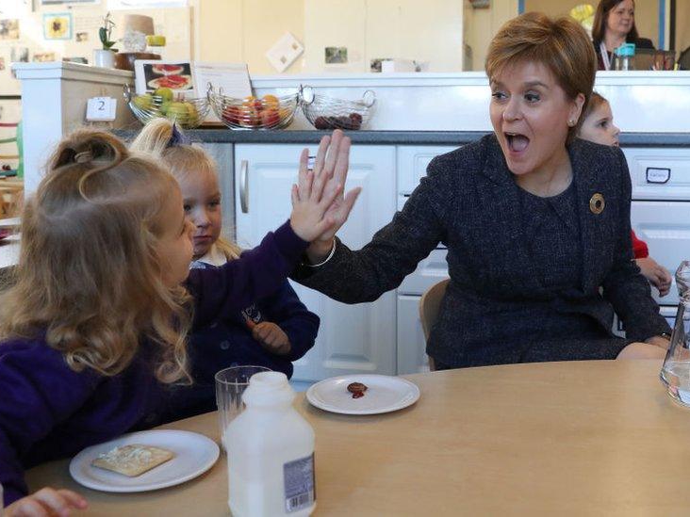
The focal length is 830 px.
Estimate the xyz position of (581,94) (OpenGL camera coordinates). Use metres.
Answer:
(0.47, 0.32, -1.63)

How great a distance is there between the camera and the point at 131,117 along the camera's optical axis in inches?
119

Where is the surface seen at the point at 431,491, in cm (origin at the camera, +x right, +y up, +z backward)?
(8, -21, -74)

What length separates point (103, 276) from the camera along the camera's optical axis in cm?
91

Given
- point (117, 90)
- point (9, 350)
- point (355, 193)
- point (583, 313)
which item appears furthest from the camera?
point (117, 90)

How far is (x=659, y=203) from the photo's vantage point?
8.25 ft

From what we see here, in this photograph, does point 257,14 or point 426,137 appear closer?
point 426,137

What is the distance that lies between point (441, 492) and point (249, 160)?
6.88 feet

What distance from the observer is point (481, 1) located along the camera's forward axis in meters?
6.06

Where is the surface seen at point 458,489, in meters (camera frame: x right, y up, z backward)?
(0.10, -0.21, -0.74)

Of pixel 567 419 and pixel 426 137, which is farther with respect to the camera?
pixel 426 137

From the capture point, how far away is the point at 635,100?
2.80 metres

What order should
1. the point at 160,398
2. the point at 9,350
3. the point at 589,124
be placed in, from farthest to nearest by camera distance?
the point at 589,124
the point at 160,398
the point at 9,350

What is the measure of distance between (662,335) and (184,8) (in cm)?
562

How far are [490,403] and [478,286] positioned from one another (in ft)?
2.11

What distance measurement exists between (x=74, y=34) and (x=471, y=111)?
491 cm

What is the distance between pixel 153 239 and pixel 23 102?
6.76 ft

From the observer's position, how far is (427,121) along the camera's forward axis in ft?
9.81

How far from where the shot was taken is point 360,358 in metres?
2.72

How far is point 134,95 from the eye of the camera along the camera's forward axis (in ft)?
9.71

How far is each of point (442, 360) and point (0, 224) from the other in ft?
4.04

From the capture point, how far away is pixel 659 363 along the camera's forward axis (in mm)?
1158

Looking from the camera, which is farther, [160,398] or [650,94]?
[650,94]
